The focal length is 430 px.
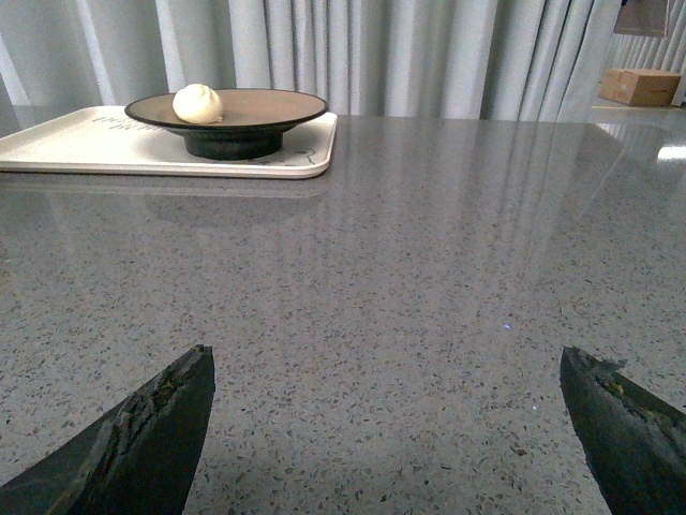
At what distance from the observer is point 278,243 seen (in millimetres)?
313

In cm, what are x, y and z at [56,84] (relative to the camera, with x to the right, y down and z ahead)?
(-49.2, -30.6, 72.4)

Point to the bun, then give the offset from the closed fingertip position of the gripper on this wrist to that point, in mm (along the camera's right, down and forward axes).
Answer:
(198, 104), offset (-173, -204, 386)

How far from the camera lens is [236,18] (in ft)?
2.06

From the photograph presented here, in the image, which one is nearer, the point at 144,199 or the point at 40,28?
the point at 144,199

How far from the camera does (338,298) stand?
0.830 ft

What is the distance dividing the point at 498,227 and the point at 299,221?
161 mm

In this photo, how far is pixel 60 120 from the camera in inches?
22.86

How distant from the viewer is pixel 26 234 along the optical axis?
1.047 feet

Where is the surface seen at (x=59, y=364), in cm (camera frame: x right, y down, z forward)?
(-13.6, 4.8, 20.2)

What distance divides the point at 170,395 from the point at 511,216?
13.35 inches

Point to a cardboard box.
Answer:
[640,87]

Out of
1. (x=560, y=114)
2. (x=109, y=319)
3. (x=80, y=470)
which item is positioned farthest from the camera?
(x=560, y=114)

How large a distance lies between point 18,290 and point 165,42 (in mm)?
533

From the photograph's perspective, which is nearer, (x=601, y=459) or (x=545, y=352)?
(x=601, y=459)

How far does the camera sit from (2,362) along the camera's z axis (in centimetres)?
20.3

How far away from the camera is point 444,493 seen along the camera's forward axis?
15.1cm

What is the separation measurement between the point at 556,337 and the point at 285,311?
147 millimetres

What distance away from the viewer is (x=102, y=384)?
0.19 meters
